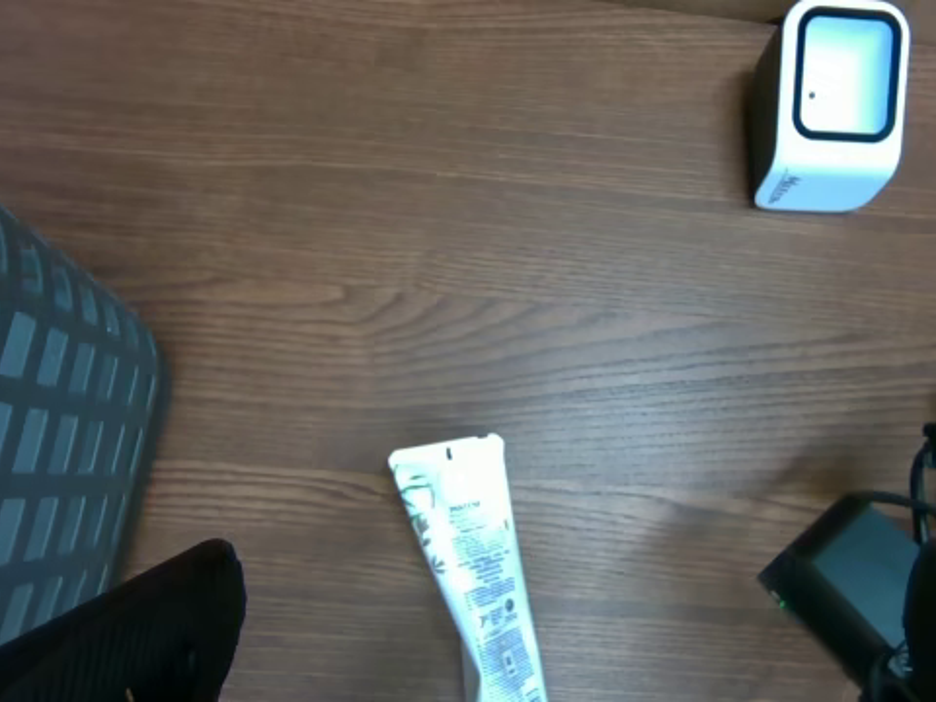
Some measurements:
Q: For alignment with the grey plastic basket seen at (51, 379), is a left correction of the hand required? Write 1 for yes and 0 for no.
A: 1
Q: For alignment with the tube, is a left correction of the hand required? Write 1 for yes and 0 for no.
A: 1
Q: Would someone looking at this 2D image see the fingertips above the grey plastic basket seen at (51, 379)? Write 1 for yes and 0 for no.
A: 0.
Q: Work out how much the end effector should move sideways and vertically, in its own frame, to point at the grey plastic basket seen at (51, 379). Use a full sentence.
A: Move the gripper 0.219 m to the left and 0.055 m down.
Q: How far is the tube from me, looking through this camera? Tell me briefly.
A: Its depth is about 0.385 m.
